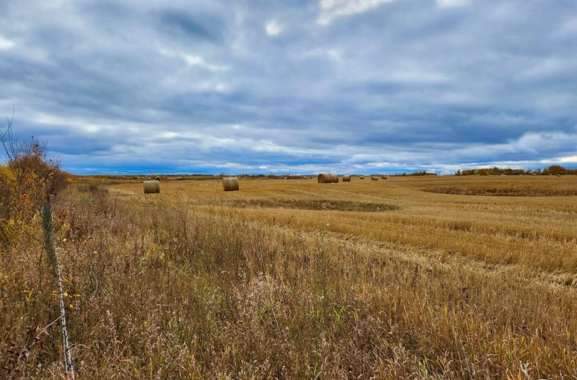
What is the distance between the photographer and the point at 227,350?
274 centimetres

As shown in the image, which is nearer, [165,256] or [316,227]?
[165,256]

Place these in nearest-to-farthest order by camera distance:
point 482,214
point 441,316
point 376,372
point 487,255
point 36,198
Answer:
point 376,372
point 441,316
point 487,255
point 36,198
point 482,214

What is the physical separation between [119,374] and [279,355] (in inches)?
53.7

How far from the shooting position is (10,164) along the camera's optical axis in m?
9.05

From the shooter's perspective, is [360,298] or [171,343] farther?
[360,298]

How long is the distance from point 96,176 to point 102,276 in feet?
273

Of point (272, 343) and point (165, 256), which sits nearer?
point (272, 343)

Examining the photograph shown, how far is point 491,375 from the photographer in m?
2.53

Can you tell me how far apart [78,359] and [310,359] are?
219 centimetres

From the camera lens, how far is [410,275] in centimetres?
544

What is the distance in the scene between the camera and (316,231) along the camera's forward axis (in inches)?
400

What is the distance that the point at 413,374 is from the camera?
2.42m

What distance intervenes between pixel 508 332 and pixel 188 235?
6.39m

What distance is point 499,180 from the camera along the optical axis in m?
46.9

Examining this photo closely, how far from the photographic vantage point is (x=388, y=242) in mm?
9242

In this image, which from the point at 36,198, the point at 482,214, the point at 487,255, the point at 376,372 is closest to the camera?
the point at 376,372

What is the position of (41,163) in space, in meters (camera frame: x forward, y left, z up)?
(11.96, 9.96, 1.05)

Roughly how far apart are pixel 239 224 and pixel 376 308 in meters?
5.39

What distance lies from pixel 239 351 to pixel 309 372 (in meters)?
0.73

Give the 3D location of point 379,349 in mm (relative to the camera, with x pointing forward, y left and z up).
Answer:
(2955, -901, -1590)

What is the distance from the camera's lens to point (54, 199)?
1217 cm

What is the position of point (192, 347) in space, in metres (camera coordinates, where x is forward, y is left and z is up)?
(2.90, 0.94, -1.53)
